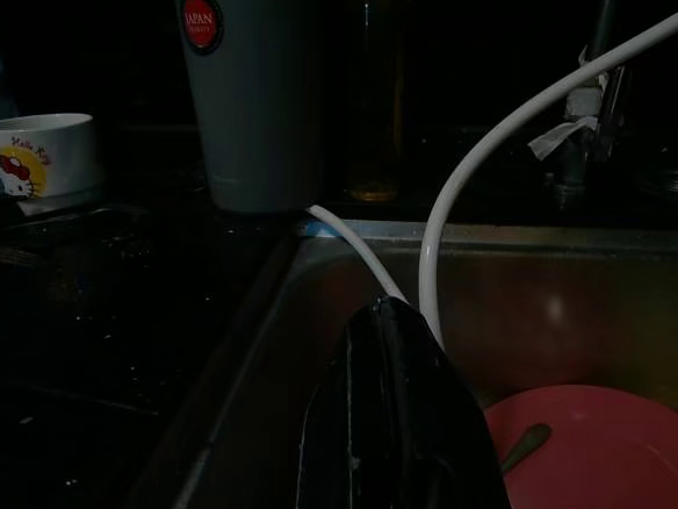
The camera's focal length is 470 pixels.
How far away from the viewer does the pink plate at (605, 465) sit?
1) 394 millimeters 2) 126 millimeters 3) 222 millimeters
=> 1)
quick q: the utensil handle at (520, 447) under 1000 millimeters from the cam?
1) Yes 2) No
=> 1)
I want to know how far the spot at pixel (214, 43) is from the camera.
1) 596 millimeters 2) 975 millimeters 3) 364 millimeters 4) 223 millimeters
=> 3)
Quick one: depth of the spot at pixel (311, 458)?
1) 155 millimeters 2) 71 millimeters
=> 2)
